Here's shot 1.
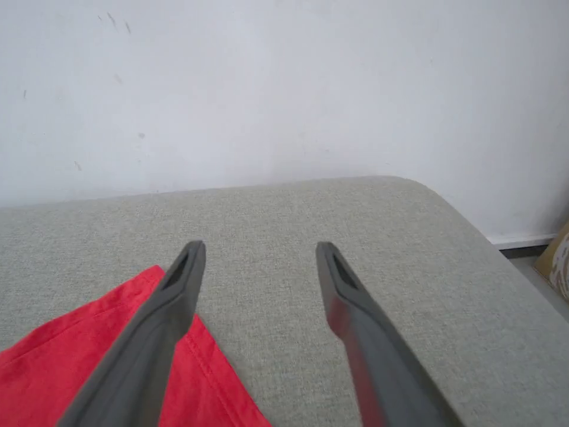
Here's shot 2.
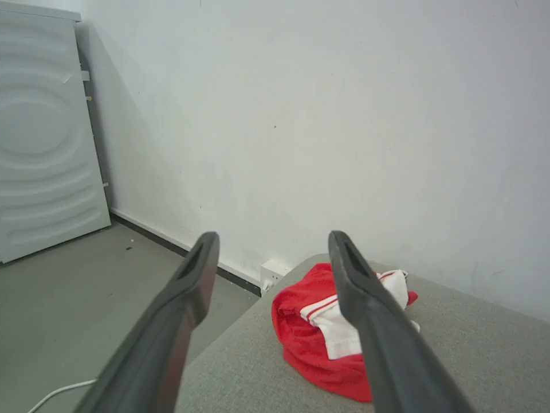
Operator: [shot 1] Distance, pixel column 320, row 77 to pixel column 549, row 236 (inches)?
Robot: 28.7 inches
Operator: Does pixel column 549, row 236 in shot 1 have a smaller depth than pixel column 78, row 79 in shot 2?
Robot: yep
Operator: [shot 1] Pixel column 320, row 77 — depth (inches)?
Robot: 17.8 inches
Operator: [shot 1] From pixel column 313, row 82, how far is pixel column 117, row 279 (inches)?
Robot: 15.1 inches
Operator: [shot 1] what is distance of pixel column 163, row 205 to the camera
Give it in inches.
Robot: 14.8 inches
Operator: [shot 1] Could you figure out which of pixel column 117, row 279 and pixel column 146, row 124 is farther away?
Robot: pixel column 146, row 124
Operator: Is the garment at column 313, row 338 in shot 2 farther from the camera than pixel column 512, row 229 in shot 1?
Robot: nope
